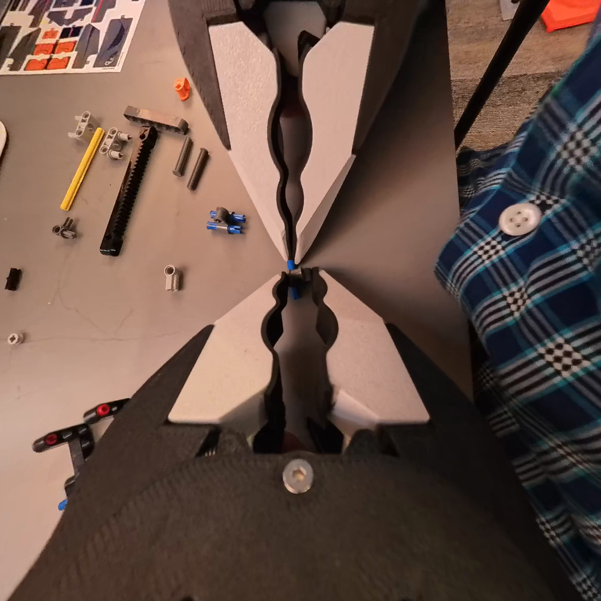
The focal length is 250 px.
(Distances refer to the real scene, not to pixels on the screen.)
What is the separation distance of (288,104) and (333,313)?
0.14 m

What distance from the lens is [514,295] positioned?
3.21 inches

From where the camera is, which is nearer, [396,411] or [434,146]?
[396,411]

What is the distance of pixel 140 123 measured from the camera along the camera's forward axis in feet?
0.65

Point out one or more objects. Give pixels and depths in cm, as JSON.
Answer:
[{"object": "toothed black rack", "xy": [130, 192], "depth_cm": 17.9}, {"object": "worktop", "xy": [97, 325], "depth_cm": 16.6}, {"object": "yellow axle", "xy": [83, 169], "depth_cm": 19.1}]

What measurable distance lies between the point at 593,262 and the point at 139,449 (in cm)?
12.3

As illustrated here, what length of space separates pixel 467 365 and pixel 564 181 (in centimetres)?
9.3

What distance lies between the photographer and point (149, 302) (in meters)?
0.16

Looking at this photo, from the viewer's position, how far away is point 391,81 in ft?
0.32

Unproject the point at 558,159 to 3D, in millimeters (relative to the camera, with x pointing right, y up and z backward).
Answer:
(67, 37, -66)

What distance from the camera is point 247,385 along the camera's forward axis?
7.1 cm

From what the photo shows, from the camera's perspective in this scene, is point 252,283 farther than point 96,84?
No

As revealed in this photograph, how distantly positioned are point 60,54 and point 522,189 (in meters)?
0.38

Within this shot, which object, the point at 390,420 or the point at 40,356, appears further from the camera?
the point at 40,356

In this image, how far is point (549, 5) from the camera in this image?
3.119 feet

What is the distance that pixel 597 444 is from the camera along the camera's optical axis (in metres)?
0.07

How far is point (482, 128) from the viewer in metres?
0.92

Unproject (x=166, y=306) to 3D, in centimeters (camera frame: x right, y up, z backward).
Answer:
(-8.6, -0.4, -16.2)
